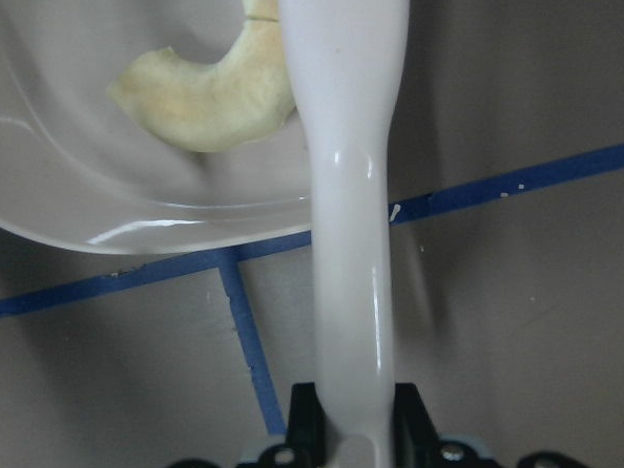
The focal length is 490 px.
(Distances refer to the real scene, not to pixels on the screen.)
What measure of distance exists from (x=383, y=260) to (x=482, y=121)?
0.322 feet

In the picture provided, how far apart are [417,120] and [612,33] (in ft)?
0.266

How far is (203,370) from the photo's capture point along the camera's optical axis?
0.244 m

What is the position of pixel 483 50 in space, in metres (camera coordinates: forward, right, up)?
(0.198, 0.070, 0.075)

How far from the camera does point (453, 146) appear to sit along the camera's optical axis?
207mm

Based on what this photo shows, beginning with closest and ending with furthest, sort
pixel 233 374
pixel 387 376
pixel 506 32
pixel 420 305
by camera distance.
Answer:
pixel 387 376 < pixel 506 32 < pixel 420 305 < pixel 233 374

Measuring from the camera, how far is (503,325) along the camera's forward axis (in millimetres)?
217

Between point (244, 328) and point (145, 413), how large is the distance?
74 millimetres

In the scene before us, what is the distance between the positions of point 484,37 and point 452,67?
0.055ft

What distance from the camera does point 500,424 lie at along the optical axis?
0.226 meters

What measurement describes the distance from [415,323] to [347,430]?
0.097 meters

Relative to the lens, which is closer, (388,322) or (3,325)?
(388,322)

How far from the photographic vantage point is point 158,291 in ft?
0.786

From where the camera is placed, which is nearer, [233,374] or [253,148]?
[253,148]

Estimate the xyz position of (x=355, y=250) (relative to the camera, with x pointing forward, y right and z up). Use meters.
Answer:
(0.138, 0.012, -0.005)

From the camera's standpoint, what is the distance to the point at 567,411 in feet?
0.721

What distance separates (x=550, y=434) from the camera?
223 millimetres

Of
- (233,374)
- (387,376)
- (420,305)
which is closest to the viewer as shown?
(387,376)

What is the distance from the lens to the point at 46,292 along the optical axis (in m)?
0.249

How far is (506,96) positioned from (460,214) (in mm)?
52

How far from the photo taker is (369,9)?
13.8cm

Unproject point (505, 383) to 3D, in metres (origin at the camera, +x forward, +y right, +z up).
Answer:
(0.222, 0.089, -0.069)

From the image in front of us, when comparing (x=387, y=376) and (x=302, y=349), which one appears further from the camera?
(x=302, y=349)
